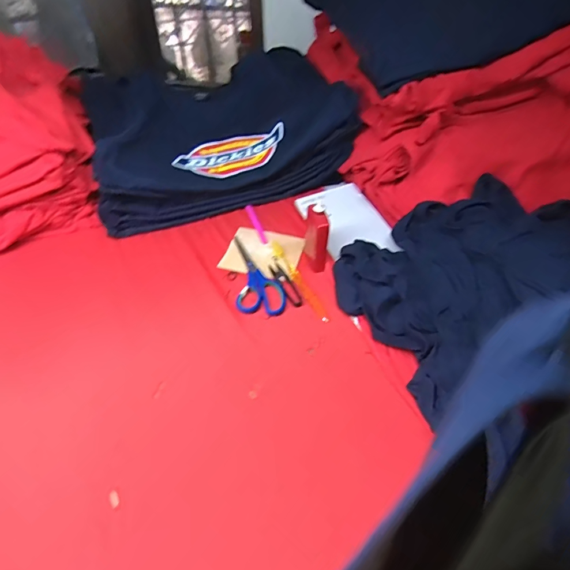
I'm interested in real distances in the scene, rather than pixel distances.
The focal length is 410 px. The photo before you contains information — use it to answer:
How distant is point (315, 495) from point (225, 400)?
0.16 m

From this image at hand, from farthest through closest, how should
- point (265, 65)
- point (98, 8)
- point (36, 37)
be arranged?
point (36, 37)
point (98, 8)
point (265, 65)

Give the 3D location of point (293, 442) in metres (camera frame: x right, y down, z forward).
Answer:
(0.012, 0.206, 0.537)

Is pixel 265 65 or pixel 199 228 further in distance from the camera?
pixel 265 65

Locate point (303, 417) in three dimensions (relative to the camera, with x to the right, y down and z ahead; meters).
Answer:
(0.025, 0.176, 0.545)

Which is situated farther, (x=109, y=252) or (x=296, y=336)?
(x=109, y=252)

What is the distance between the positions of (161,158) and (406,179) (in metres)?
0.45

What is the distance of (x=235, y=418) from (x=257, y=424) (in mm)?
31

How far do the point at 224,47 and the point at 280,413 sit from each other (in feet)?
4.30

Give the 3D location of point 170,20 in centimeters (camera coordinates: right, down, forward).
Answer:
(-39.3, -90.7, 141.0)

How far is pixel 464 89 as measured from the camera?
2.371 ft

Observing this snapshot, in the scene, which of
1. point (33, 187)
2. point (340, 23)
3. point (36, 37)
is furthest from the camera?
point (36, 37)

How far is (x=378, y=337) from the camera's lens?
1.869ft

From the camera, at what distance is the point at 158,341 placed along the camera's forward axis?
58.7 cm

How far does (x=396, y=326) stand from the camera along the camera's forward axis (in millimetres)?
557

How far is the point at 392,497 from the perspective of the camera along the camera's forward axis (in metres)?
0.49

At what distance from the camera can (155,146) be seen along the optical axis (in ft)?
2.55

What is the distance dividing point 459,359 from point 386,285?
138mm

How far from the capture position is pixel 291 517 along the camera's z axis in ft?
1.67

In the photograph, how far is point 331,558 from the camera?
0.49m

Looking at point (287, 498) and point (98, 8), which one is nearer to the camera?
point (287, 498)

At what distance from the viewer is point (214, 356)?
0.58m

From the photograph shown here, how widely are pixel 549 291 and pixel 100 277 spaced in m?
0.64
